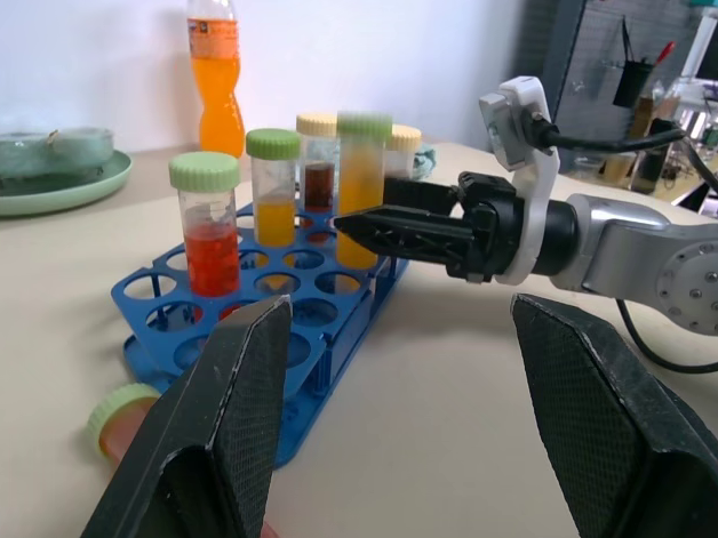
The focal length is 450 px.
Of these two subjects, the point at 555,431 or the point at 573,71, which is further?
the point at 573,71

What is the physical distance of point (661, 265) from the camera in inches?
10.10

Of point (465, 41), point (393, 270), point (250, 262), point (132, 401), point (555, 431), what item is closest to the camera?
point (555, 431)

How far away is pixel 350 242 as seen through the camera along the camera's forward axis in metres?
0.283

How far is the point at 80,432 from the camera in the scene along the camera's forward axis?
0.216m

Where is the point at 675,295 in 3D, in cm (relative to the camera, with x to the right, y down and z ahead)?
(18.2, 1.5, 25.6)

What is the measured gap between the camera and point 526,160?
24.5 cm

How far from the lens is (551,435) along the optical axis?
0.084m

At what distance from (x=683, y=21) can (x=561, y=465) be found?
1.828 metres

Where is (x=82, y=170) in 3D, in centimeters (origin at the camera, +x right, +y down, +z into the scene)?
(-28.6, -10.2, 46.2)

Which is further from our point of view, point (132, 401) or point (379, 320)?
point (379, 320)

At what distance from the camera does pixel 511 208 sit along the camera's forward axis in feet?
0.845

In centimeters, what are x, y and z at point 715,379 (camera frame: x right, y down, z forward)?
(23.0, 7.2, 28.5)

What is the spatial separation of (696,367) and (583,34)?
0.997 meters

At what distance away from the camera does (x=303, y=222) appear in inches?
14.68

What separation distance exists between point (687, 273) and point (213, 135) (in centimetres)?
55.4

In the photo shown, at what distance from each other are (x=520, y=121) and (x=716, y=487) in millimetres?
213

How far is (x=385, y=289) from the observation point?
0.347m

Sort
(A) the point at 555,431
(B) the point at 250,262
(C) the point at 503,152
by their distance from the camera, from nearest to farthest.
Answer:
(A) the point at 555,431, (C) the point at 503,152, (B) the point at 250,262

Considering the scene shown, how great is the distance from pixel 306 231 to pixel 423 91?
767mm

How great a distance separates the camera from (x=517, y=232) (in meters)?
0.259

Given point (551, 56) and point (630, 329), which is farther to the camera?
point (551, 56)
